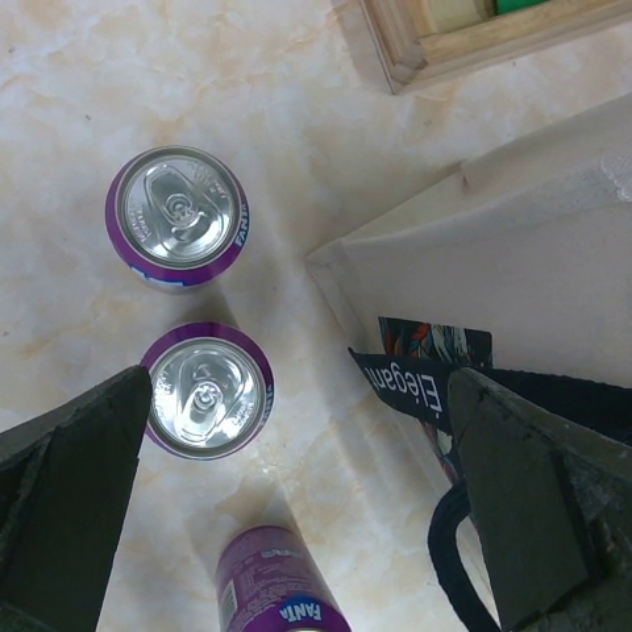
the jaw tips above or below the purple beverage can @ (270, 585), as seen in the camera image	above
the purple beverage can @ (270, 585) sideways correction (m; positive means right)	-0.014
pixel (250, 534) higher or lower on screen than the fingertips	lower
